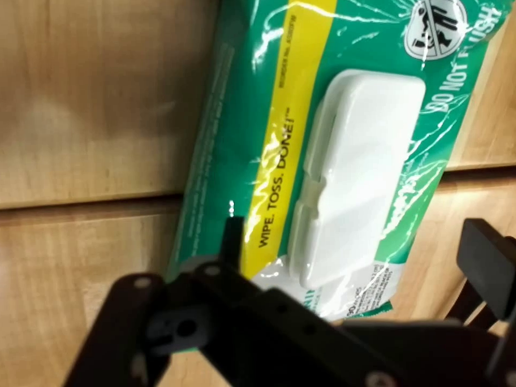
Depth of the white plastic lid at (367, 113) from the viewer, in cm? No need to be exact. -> I'd estimate 17 cm.
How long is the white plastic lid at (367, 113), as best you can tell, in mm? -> About 110 mm, I think.
